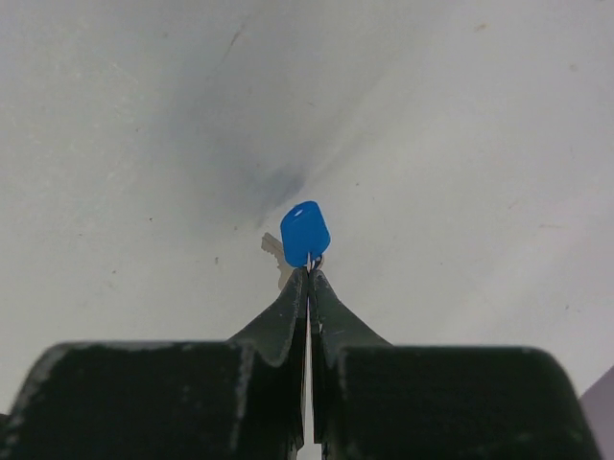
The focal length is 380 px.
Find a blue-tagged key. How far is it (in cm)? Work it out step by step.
Position in the image: (305, 237)
Opposite edges: (293, 208), (312, 260)
Span in pixels = sqrt((312 - 293)^2 + (260 - 208)^2) = 55 px
True span ≈ 2.6 cm
Distance = focal length * true span / span in pixels = 380 * 2.6 / 55 = 18.0 cm
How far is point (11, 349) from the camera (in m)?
0.18
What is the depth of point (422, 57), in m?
0.19
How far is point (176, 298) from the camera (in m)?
0.20
